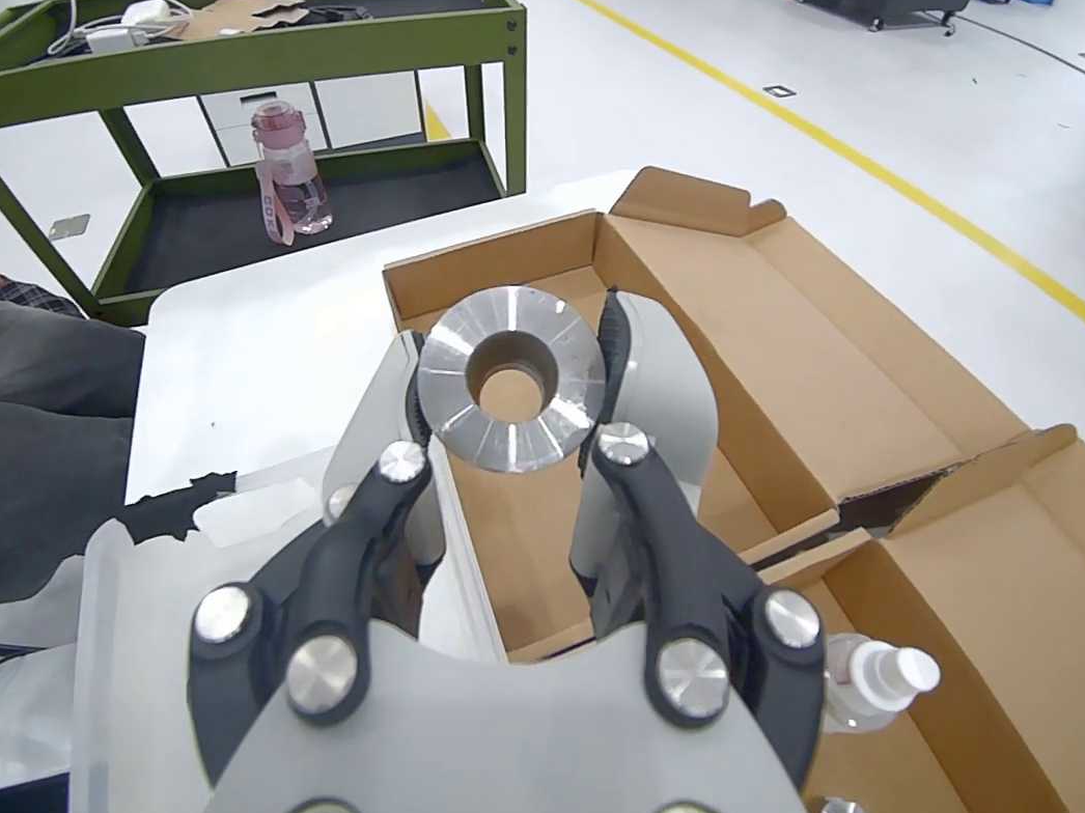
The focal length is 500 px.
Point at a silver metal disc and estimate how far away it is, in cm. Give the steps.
Position in the image: (498, 330)
Opposite edges: (511, 286), (511, 472)
Size in the image = 472 - 286 = 186 px
Actual size ≈ 4.2 cm
Depth = focal length · actual size / size in the image = 500 · 4.2 / 186 = 11.3 cm
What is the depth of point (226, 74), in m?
0.51
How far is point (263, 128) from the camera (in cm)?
74.8
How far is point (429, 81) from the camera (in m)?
2.38
